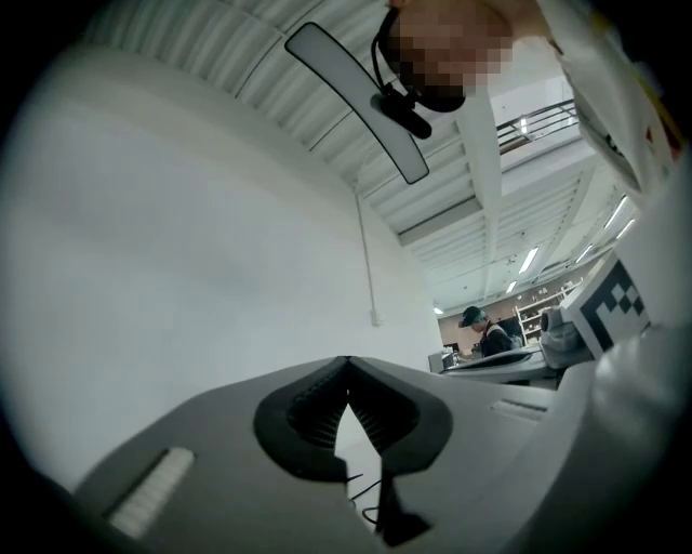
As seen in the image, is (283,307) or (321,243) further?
(321,243)

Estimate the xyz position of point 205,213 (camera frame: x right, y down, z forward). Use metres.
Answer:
(-0.454, -0.199, 0.415)

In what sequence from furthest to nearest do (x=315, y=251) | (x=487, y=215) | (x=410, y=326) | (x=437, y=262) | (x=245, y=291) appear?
(x=437, y=262) → (x=487, y=215) → (x=410, y=326) → (x=315, y=251) → (x=245, y=291)

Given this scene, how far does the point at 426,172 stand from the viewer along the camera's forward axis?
3.353ft

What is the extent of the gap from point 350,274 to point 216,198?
29.17 inches

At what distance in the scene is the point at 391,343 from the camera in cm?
102.3

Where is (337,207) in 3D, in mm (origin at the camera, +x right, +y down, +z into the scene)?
(-52, -495, 1136)

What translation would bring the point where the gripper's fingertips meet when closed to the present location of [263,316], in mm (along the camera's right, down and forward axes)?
(-265, 79, 360)

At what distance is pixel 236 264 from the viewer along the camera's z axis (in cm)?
45.6

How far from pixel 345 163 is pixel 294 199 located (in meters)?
0.860

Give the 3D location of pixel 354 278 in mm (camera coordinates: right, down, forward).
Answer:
(54, 24, 954)

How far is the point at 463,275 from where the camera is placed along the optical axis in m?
3.483

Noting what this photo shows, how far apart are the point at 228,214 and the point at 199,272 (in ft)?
0.779

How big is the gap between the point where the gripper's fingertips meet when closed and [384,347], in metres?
0.948

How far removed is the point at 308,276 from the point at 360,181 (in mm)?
1287

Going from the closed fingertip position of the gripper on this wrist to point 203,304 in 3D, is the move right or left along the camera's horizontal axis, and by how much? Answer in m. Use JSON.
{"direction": "left", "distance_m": 0.382}

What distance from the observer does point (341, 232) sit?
40.74 inches

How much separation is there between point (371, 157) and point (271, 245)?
1.276 metres

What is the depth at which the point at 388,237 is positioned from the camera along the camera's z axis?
1.848 m

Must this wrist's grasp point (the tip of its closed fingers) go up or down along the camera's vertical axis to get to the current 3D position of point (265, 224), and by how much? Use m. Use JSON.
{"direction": "up", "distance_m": 0.255}

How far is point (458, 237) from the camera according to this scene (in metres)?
2.294

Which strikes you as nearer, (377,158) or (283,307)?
(283,307)

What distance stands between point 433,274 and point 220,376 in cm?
381.1

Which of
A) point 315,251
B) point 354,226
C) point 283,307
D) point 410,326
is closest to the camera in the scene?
point 283,307

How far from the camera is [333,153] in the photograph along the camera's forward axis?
48.21 inches

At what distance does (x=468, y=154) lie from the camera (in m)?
1.109
